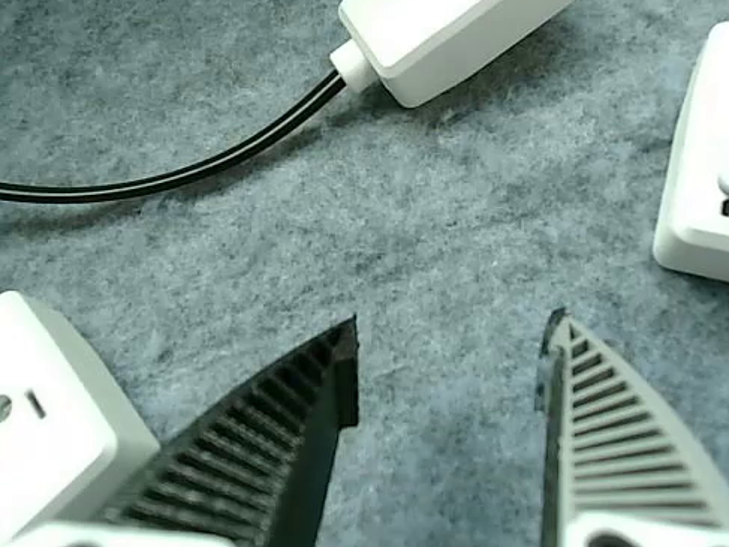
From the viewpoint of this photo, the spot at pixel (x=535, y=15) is 0.147 metres away.
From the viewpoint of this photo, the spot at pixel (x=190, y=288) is 0.156 metres away.
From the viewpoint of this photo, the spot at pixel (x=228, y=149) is 0.161 metres away.
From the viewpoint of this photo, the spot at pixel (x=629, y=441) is 0.096 metres away.
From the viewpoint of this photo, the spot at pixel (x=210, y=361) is 0.149 metres away.
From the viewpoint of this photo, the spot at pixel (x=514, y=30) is 0.147 metres away.
